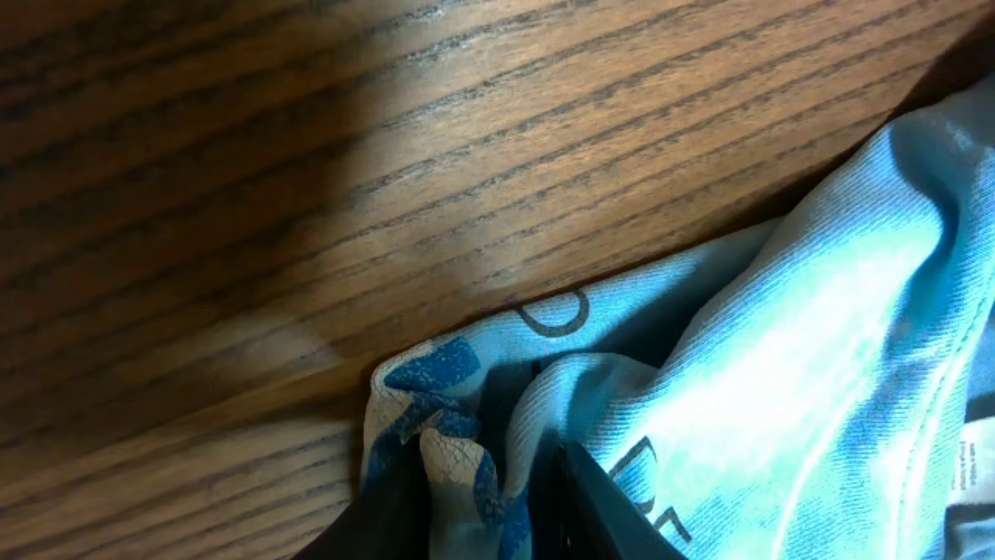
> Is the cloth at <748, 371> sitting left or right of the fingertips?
right
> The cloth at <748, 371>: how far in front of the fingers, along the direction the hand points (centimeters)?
approximately 1.7 centimeters
